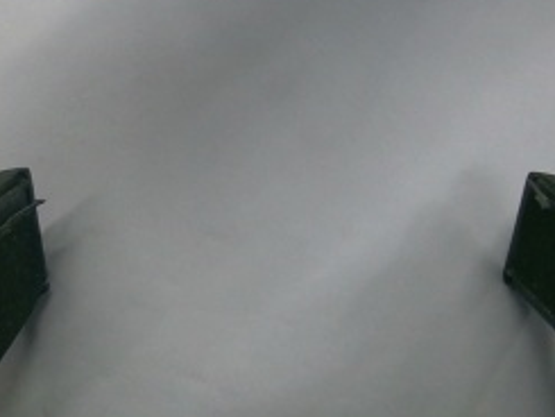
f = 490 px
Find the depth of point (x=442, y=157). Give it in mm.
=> It's roughly 112 mm from the lens.
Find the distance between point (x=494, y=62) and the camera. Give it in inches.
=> Point (x=494, y=62) sits about 4.9 in away.
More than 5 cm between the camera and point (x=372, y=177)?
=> yes
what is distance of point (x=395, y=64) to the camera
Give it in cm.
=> Estimated at 12.1 cm.
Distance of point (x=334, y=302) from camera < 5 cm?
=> no
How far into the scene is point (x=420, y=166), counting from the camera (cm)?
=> Somewhere near 11.1 cm.
